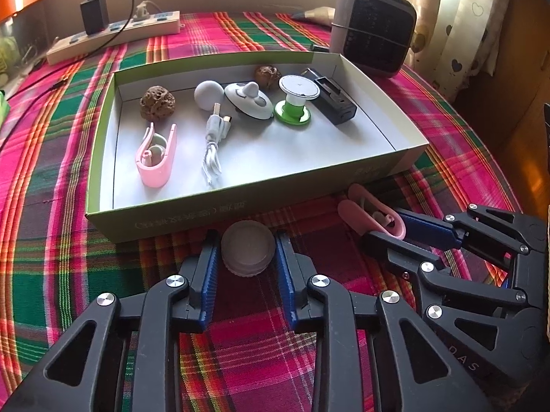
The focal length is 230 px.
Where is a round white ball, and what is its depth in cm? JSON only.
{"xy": [209, 93], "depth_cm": 17.8}
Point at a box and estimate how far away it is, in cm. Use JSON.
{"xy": [275, 164], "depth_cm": 16.5}
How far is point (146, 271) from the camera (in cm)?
11.4
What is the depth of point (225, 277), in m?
0.118
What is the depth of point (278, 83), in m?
0.205
